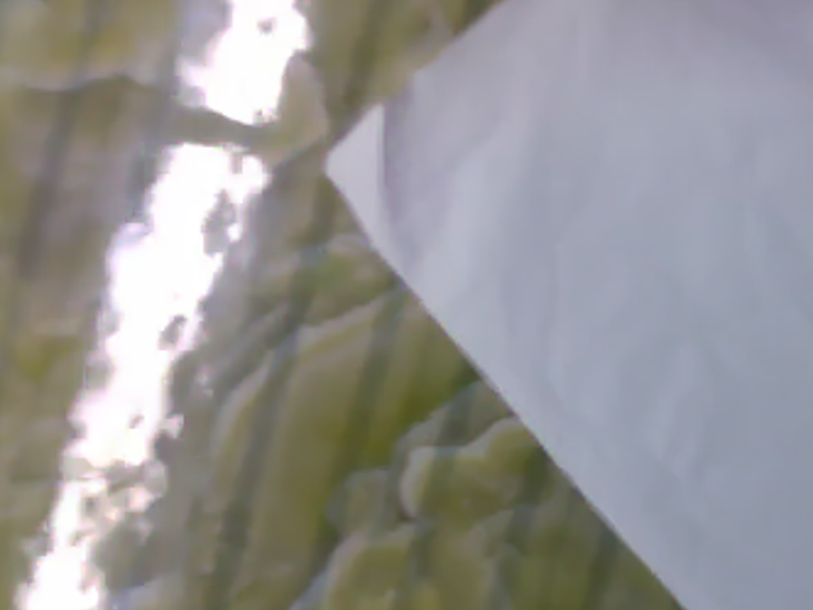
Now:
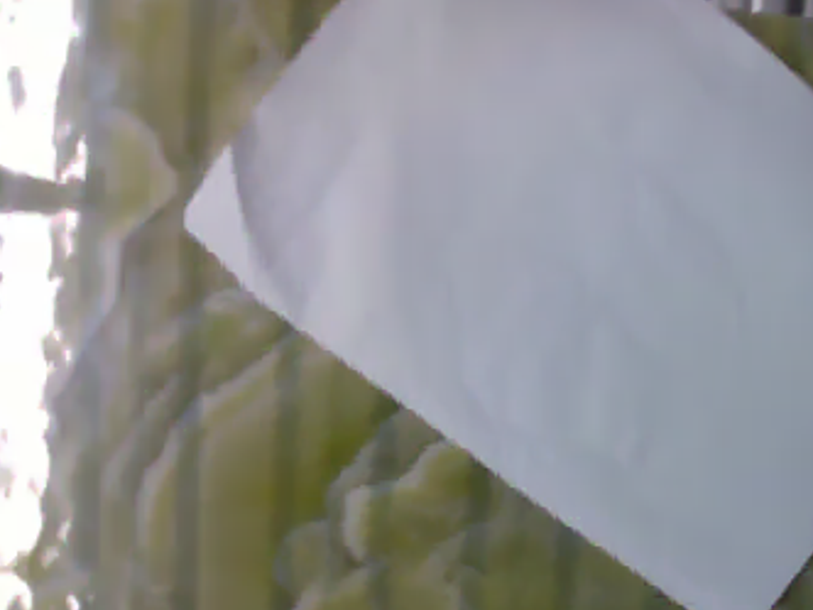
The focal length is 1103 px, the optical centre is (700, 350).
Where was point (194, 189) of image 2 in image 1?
[341, 137]
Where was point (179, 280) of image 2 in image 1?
[310, 217]
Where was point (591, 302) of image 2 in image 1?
[684, 315]
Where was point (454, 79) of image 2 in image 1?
[601, 79]
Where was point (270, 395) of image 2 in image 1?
[365, 340]
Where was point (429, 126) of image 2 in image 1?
[569, 117]
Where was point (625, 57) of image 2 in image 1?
[767, 89]
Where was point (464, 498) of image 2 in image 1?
[520, 478]
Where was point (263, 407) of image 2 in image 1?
[356, 350]
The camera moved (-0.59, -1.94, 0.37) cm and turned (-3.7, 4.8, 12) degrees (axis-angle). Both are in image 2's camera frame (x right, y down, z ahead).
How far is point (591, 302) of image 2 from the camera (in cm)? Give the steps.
Match in image 1: (684, 315)
Lens distortion: small
Corrected for the turn = (684, 315) rotated by (3.7, -4.8, -12) degrees = (577, 257)
Parallax in y = 257 - 302 = -45 px
Pixels from centre = 257 - 350 = -93 px
Depth = (focal length × move down - pixels from centre × move ahead) / parallax = (1103 × (-1.94) - (-93) × 0.37) / (-45) = (-2139.82 - (-34.41)) / (-45) = -2105.41 / (-45) = 46.8 cm
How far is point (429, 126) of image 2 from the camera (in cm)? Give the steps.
Match in image 1: (569, 117)
Lens distortion: small
Corrected for the turn = (569, 117) rotated by (3.7, -4.8, -12) degrees = (417, 81)
Parallax in y = 81 - 126 = -45 px
Pixels from centre = 81 - 350 = -269 px
Depth = (focal length × move down - pixels from centre × move ahead) / parallax = (1103 × (-1.94) - (-269) × 0.37) / (-45) = (-2139.82 - (-99.53)) / (-45) = -2040.29 / (-45) = 45.3 cm
